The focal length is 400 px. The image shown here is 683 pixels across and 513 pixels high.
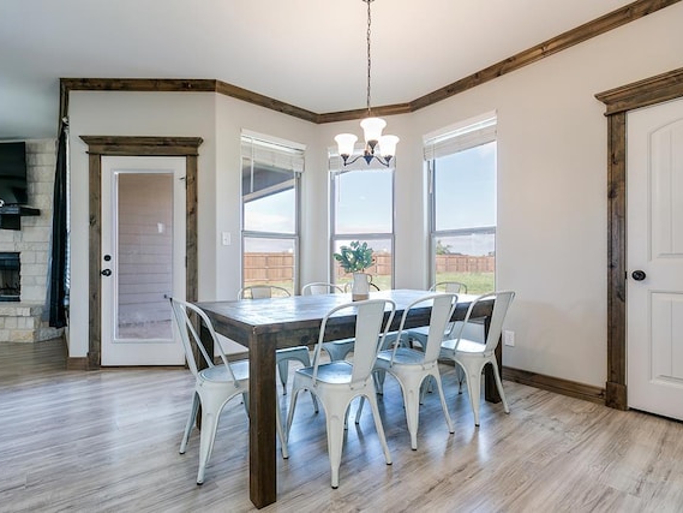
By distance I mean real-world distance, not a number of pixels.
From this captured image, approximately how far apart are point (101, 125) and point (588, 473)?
4.31 m

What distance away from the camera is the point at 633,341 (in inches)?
104

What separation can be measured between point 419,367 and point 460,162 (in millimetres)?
2336

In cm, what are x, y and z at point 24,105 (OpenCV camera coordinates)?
(-336, -160, 411)

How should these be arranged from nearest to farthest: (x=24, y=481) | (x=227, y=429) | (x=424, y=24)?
(x=24, y=481), (x=227, y=429), (x=424, y=24)

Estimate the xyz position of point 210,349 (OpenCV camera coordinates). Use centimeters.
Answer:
(-86, 61, 258)

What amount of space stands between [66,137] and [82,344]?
2.21 metres

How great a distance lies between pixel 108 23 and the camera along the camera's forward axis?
8.83 feet

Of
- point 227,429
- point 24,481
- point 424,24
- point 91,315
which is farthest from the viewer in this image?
point 91,315

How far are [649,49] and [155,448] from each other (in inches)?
149

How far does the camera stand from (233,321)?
5.90ft

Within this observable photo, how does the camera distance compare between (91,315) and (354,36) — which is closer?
(354,36)

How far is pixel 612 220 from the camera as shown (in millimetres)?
2703

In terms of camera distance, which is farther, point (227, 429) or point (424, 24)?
point (424, 24)

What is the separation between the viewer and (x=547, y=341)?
306cm

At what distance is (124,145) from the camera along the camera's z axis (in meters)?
3.52

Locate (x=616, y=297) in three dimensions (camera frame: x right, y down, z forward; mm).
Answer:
(1823, 272, 2692)

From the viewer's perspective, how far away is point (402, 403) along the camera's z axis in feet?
9.09

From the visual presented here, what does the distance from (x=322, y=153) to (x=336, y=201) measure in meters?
0.56

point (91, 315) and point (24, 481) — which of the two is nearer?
point (24, 481)

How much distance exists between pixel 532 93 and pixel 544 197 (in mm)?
831

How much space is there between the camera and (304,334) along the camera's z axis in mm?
1834

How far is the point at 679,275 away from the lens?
2450 millimetres
